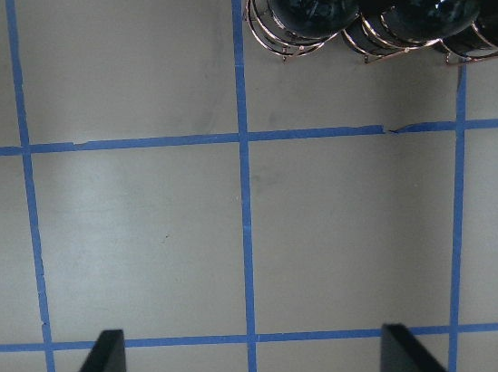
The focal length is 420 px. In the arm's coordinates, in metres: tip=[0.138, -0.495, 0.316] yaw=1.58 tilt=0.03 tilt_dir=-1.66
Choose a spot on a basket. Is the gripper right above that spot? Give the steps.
Basket: at (276, 42)
Where the gripper would land: (238, 207)
Error right in the image ≈ 0.041 m
Error up in the image ≈ 0.180 m
Image right, in the arm's axes = (cos(yaw), sin(yaw)) = (cos(1.58), sin(1.58)) = (-0.009, 1.000)
Image up, in the arm's axes = (-sin(yaw), cos(yaw)) = (-1.000, -0.009)
Move = error right × image right + error up × image up = 0.041 × (-0.009, 1.000) + 0.180 × (-1.000, -0.009) = (-0.180, 0.039) m
New position = tip + move = (0.138, -0.495) + (-0.180, 0.039) = (-0.042, -0.456) m
Distance to move = √((-0.180)² + 0.039²) = 0.184 m
Lined up (within 0.02 m)? 0.184 ≥ 0.02, so no
